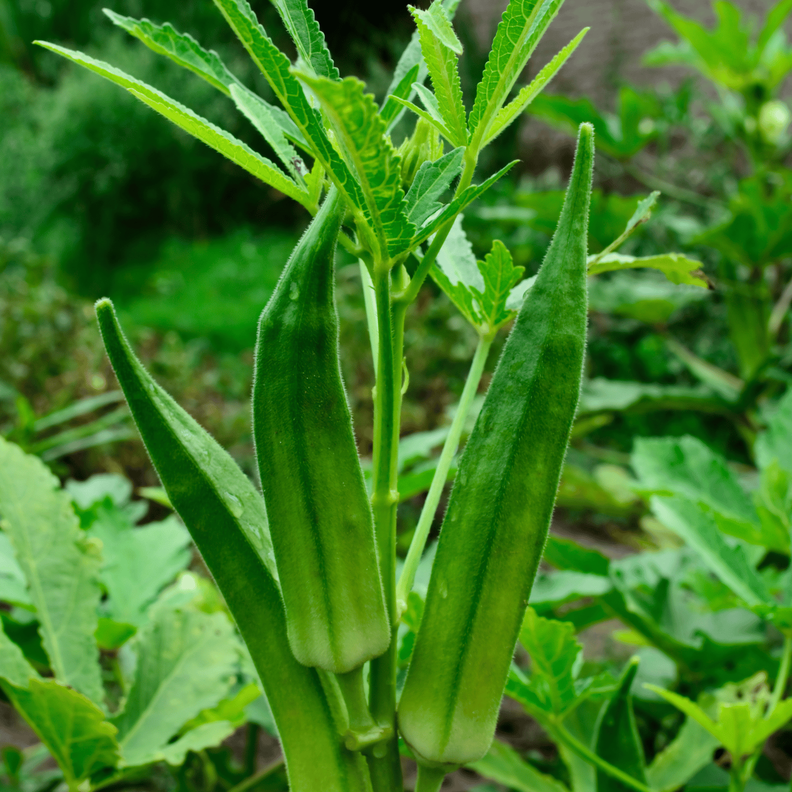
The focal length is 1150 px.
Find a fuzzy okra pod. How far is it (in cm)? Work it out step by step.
Position in the image: (503, 509)
Endpoints: (427, 790), (588, 124)
Apparent span = sqrt((588 - 427)^2 + (790 - 124)^2) = 685 px
Actual span: about 15.4 cm
Distance = focal length * actual span / apparent span = 1150 * 15.4 / 685 = 25.9 cm
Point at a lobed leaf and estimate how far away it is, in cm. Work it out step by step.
Position in the image: (191, 124)
Endpoints: (39, 41), (305, 196)
Apparent span = sqrt((305 - 39)^2 + (196 - 41)^2) = 308 px
Actual span: about 6.4 cm
Distance = focal length * actual span / apparent span = 1150 * 6.4 / 308 = 23.9 cm
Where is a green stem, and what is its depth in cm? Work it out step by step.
Position in the image: (441, 475)
Endpoints: (398, 613), (489, 335)
Apparent span = sqrt((489 - 398)^2 + (613 - 335)^2) = 293 px
Actual span: about 7.0 cm
Distance = focal length * actual span / apparent span = 1150 * 7.0 / 293 = 27.5 cm
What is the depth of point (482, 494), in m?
0.26
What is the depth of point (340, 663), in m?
0.25
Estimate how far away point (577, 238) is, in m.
0.26
